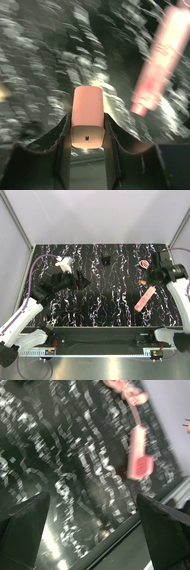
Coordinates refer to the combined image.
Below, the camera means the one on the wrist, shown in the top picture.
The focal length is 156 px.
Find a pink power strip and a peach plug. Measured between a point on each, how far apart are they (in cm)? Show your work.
Pink power strip: pixel (163, 59), depth ≈ 31.6 cm
Peach plug: pixel (87, 115), depth ≈ 12.5 cm
Difference in the image plane ≈ 17.9 cm
Depth difference = 31.6 - 12.5 = 19.1 cm
Distance = sqrt(difference in the image plane^2 + depth difference^2) = sqrt(17.9^2 + 19.1^2) = 26.2 cm
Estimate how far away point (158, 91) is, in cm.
34.2
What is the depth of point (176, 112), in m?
0.360
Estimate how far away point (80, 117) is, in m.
0.124
